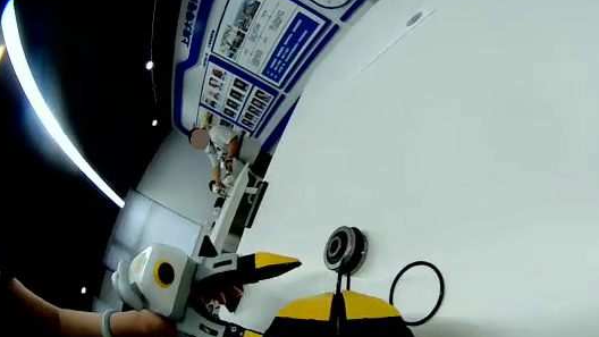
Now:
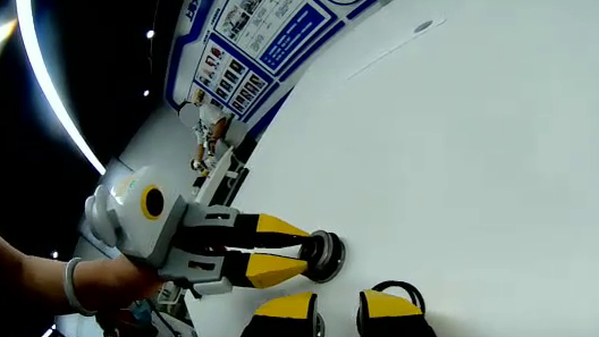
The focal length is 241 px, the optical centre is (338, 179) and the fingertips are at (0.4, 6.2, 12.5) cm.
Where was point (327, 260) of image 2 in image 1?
[351, 253]
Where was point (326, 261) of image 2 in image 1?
[350, 254]
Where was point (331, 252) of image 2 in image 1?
[354, 245]
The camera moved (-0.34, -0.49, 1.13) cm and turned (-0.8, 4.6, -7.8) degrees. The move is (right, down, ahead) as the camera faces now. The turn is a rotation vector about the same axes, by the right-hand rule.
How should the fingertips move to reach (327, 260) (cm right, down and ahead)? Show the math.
Same point in image 1: (351, 253)
Lens distortion: small
With the camera's turn undone = (351, 253) rotated by (0.8, -4.6, 7.8) degrees = (322, 249)
Parallax in y = 249 - 260 = -11 px
Pixels from centre = 249 - 179 = 70 px
Depth = (focal length * move down - pixels from centre * move ahead) / parallax = (241 * (-0.49) - 70 * 1.13) / (-11) = (-118.09 - 79.1) / (-11) = -197.19 / (-11) = 17.9 cm
Right of the camera ≈ -0.8 cm
Down from the camera ≈ 6.3 cm
From the fingertips = (right, down, depth) - fingertips = (-0.8, 6.3, 17.9) - (0.4, 6.2, 12.5) = (-1.2, 0.1, 5.4) cm
Would closing now pinch that exact spot? no
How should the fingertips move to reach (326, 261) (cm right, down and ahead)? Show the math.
Same point in image 1: (350, 254)
Lens distortion: small
With the camera's turn undone = (350, 254) rotated by (0.8, -4.6, 7.8) degrees = (321, 250)
Parallax in y = 250 - 261 = -11 px
Pixels from centre = 250 - 179 = 71 px
Depth = (focal length * move down - pixels from centre * move ahead) / parallax = (241 * (-0.49) - 71 * 1.13) / (-11) = (-118.09 - 80.23) / (-11) = -198.32 / (-11) = 18.0 cm
Right of the camera ≈ -0.9 cm
Down from the camera ≈ 6.4 cm
From the fingertips = (right, down, depth) - fingertips = (-0.9, 6.4, 18.0) - (0.4, 6.2, 12.5) = (-1.3, 0.2, 5.5) cm
Would closing now pinch that exact spot? no
